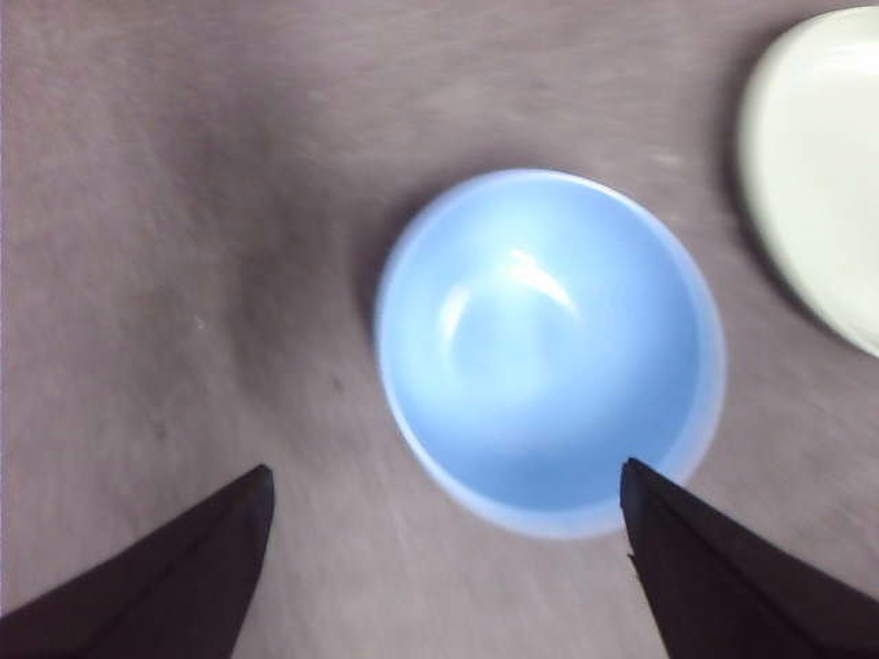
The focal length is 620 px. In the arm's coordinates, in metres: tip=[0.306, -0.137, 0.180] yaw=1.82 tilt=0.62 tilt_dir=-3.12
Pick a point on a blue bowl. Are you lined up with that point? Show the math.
Blue bowl: pixel (551, 335)
Going straight down, the gripper lands at: (397, 482)
Error right in the picture: about 0.068 m
Error up in the picture: about 0.065 m
Picture right, in the arm's axes = (cos(yaw), sin(yaw)) = (cos(1.82), sin(1.82)) = (-0.247, 0.969)
Picture up, in the arm's axes = (-sin(yaw), cos(yaw)) = (-0.969, -0.247)
Move = error right * picture right + error up * picture up = 0.068 * (-0.247, 0.969) + 0.065 * (-0.969, -0.247) = (-0.080, 0.050) m
New position = tip + move = (0.306, -0.137) + (-0.080, 0.050) = (0.226, -0.087) m
Distance to move = sqrt((-0.080)^2 + 0.050^2) = 0.094 m
Lined up (within 0.02 m)? 0.094 >= 0.02, so no
